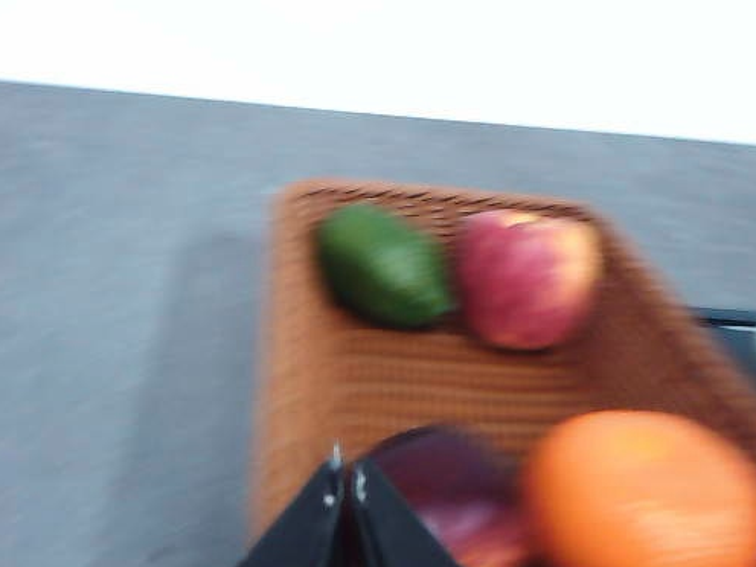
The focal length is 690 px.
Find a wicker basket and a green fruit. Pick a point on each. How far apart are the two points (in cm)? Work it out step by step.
Wicker basket: pixel (352, 383), depth ≈ 34.0 cm
Green fruit: pixel (383, 269), depth ≈ 35.3 cm
Offset across the image ≈ 5.9 cm
Depth offset = 35.3 - 34.0 = 1.3 cm
Total distance = √(offset across the image² + depth offset²) = √(5.9² + 1.3²) = 6.0 cm
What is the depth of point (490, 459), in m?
0.231
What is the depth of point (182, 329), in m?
0.380
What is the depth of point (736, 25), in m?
0.689
